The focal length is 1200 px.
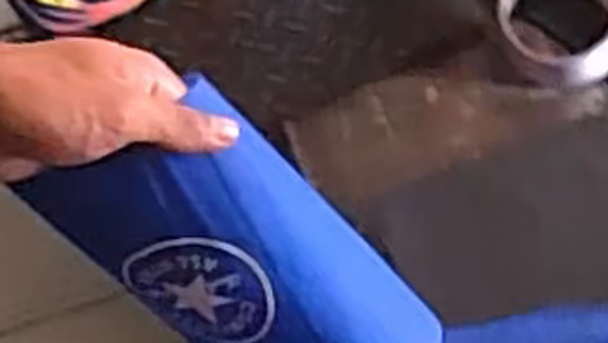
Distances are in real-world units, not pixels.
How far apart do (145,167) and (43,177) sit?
47 mm

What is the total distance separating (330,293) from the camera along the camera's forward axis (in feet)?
1.872

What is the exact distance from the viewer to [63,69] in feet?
1.585

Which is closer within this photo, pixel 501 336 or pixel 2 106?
pixel 2 106

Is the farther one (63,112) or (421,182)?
(421,182)

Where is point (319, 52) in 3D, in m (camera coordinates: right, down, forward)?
(0.011, -0.086, 0.868)

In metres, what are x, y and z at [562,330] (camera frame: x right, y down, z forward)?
(0.164, 0.101, 0.761)

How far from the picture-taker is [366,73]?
862 mm

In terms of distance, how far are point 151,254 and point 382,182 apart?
313mm

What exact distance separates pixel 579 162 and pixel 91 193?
1.302 feet

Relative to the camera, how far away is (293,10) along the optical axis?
0.878 m

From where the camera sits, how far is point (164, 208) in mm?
532

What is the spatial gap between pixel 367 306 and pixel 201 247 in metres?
0.093

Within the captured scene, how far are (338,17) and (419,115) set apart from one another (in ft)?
0.316

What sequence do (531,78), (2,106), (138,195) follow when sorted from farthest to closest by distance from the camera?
(531,78) → (138,195) → (2,106)

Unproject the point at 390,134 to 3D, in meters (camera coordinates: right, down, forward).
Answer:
(0.060, -0.026, 0.842)

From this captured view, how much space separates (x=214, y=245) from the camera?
540 mm

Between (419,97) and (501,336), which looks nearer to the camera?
(501,336)

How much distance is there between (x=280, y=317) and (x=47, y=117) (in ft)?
0.497

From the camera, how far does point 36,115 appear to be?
0.473 metres

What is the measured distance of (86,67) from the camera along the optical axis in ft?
1.601

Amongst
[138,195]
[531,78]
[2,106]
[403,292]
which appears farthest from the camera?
[531,78]

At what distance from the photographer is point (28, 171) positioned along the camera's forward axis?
1.702 ft
